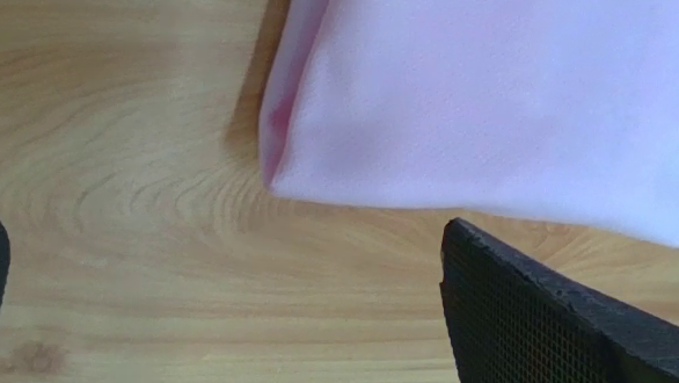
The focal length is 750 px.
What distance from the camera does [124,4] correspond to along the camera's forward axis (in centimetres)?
19.2

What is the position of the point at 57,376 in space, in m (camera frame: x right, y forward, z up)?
(-0.085, 0.220, -0.056)

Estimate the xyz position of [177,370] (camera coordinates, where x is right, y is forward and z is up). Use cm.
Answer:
(-5.3, 24.3, -5.8)

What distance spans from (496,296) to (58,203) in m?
0.13

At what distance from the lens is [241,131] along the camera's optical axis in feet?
0.73

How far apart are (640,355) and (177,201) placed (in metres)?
0.16

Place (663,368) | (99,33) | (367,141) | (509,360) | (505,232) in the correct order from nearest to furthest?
(663,368)
(509,360)
(99,33)
(367,141)
(505,232)

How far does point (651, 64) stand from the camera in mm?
257

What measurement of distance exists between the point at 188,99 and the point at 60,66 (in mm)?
38

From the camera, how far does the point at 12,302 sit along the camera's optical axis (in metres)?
0.20

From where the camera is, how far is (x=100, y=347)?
0.22 metres

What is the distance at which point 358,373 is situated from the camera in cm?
28.5

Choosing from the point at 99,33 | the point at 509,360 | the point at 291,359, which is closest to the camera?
the point at 509,360

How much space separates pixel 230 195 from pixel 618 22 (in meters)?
0.13

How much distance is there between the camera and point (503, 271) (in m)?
0.12

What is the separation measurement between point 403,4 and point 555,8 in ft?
0.17

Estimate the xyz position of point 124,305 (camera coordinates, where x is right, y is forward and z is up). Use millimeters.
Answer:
(-65, 224, -35)

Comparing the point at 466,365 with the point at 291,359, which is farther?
the point at 291,359

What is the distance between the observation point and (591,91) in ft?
0.81

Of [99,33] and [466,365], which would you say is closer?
[466,365]

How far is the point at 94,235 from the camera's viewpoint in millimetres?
210

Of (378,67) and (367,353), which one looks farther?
(367,353)

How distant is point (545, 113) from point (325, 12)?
0.247ft
